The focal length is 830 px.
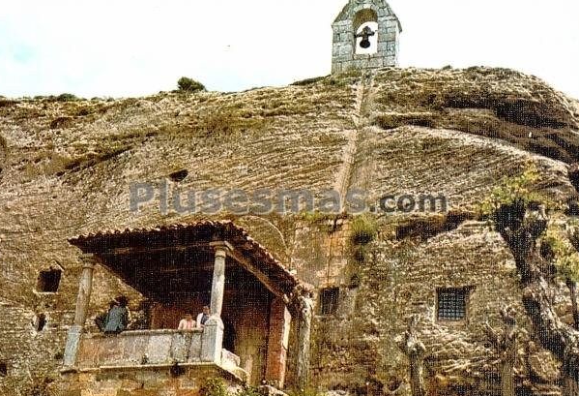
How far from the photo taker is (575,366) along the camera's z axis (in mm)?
13872

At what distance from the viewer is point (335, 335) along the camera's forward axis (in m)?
19.0

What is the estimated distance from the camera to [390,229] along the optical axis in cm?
2030

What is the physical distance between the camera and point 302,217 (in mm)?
21344

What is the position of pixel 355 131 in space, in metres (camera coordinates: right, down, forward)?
(1.88, -1.90, 23.72)

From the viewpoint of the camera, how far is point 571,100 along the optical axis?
75.6ft

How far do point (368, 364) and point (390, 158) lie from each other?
624cm

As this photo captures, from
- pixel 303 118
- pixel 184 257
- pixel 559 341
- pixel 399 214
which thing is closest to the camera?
pixel 559 341

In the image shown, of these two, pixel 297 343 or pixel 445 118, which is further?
pixel 445 118

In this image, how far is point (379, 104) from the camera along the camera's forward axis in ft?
80.3

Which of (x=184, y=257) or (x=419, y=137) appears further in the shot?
(x=419, y=137)

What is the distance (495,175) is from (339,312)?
530 cm

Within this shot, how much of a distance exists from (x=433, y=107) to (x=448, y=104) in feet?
1.43

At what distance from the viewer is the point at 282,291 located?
18.5 meters

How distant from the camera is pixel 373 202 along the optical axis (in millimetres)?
21126

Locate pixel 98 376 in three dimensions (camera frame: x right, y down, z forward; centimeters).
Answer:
(-357, 332, 1551)

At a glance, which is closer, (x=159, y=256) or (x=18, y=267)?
(x=159, y=256)

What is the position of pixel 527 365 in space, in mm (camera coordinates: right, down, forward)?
(4766, 3352, 16661)

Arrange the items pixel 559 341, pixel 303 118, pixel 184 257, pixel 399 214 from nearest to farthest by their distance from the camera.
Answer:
pixel 559 341
pixel 184 257
pixel 399 214
pixel 303 118

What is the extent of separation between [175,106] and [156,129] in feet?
4.04

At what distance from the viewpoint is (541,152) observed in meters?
21.7

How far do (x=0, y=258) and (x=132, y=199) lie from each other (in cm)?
410

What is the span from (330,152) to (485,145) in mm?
4198
